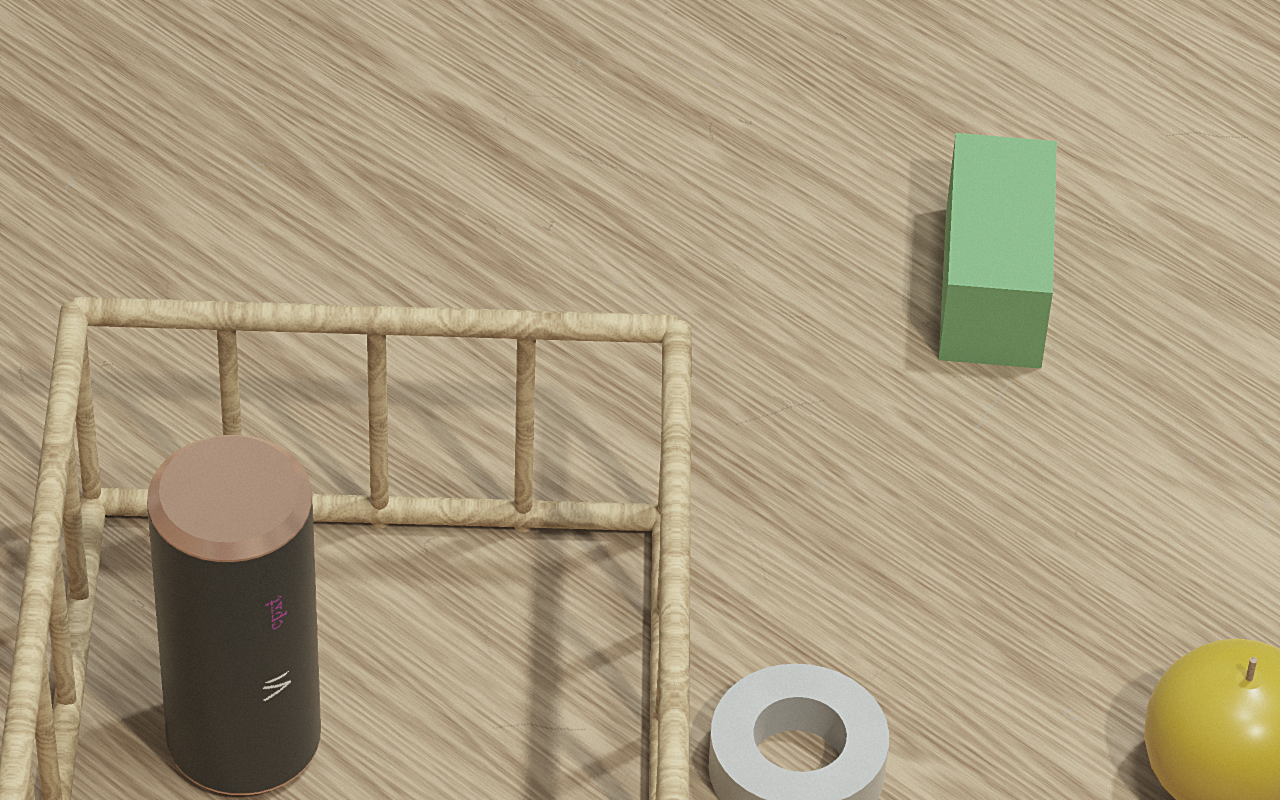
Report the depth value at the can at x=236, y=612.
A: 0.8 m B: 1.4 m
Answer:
B: 1.4 m
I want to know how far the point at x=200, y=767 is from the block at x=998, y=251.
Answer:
0.4 m
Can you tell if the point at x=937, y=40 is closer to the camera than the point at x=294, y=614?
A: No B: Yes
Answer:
A: No
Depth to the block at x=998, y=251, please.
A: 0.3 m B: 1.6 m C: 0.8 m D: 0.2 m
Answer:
B: 1.6 m
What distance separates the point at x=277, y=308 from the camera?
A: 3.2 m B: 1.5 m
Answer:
B: 1.5 m
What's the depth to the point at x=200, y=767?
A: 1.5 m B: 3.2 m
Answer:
A: 1.5 m
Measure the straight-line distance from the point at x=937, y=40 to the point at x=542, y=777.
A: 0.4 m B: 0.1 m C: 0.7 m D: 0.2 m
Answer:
A: 0.4 m
